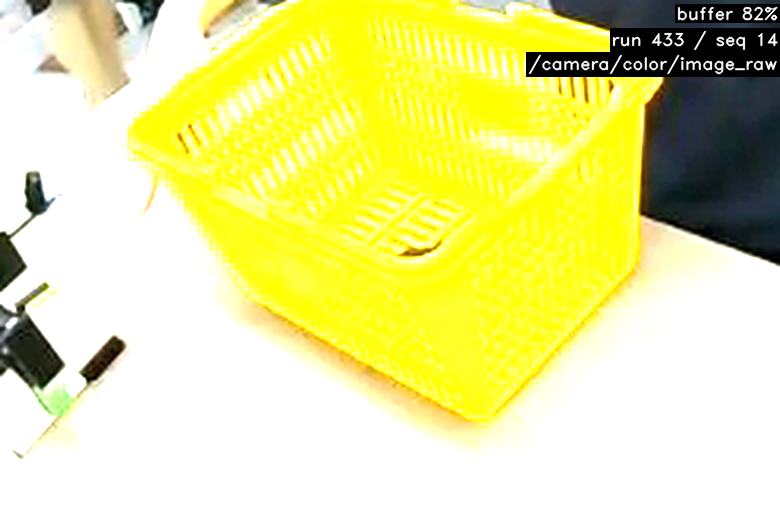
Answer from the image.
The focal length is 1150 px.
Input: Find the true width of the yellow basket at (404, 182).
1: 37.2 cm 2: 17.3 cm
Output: 1: 37.2 cm
